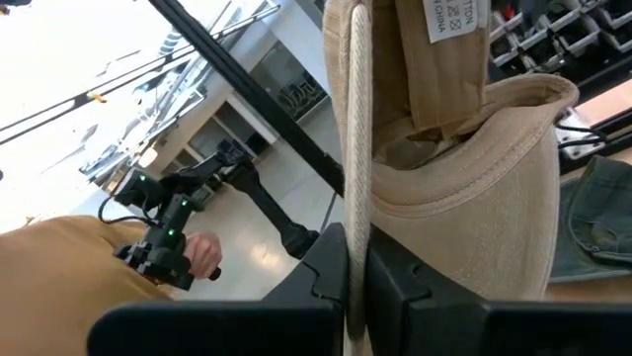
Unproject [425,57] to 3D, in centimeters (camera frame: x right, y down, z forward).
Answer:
(4.3, -4.8, 12.5)

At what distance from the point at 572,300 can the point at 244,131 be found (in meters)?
6.100

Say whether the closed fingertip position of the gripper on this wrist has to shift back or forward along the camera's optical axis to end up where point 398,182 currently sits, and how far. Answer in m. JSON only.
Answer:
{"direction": "forward", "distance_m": 0.021}

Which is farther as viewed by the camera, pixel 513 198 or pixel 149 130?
pixel 149 130

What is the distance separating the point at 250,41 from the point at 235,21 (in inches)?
18.45

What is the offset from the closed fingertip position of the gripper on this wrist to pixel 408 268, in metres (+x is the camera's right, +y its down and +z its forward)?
(0.009, 0.001, -0.039)

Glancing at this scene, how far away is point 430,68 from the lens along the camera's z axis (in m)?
0.127

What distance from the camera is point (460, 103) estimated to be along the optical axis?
0.445 feet

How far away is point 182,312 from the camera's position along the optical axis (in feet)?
0.112

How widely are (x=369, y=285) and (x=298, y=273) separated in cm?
2.2

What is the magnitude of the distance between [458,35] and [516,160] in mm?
56

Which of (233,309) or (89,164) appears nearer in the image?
(233,309)

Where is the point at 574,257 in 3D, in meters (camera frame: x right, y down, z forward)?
(0.370, 0.112, 0.452)

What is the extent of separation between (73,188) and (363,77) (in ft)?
19.030

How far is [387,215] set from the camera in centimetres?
12.5

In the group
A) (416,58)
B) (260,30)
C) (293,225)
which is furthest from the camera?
(260,30)

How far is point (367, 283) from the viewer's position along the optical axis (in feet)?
0.269

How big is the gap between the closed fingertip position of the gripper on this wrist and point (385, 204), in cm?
2.5

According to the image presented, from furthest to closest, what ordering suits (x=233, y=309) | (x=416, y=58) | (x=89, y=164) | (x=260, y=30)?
(x=260, y=30), (x=89, y=164), (x=416, y=58), (x=233, y=309)

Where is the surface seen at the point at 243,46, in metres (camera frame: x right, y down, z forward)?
(-1.328, -2.381, 5.664)

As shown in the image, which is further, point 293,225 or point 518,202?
point 293,225

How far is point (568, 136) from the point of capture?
59.8 centimetres

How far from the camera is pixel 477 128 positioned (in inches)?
5.60

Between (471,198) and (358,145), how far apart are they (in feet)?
0.223

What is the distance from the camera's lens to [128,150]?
5.063 m

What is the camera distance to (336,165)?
0.724 m

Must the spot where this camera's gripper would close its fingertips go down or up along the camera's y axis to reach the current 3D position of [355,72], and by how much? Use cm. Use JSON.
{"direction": "up", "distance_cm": 4.7}
